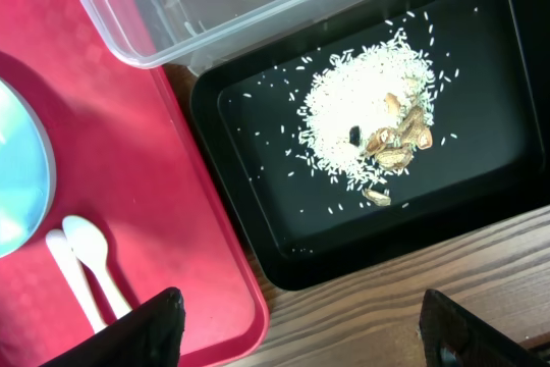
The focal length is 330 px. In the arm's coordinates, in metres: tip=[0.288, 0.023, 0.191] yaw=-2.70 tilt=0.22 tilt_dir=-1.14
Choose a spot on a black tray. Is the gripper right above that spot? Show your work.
Black tray: at (515, 164)
Spot straight below the gripper: (302, 176)
Offset right in the image ≈ 0.185 m
Offset up in the image ≈ 0.012 m
Image right, in the arm's axes = (cos(yaw), sin(yaw)) = (cos(-2.70), sin(-2.70)) = (-0.904, -0.427)
Image up, in the arm's axes = (-sin(yaw), cos(yaw)) = (0.427, -0.904)
Move = offset right × image right + offset up × image up = 0.185 × (-0.904, -0.427) + 0.012 × (0.427, -0.904) = (-0.162, -0.090) m
New position = tip + move = (0.288, 0.023) + (-0.162, -0.090) = (0.126, -0.067) m
Distance to move = √((-0.162)² + (-0.090)²) = 0.185 m
Lined up (within 0.02 m)? 0.185 ≥ 0.02, so no
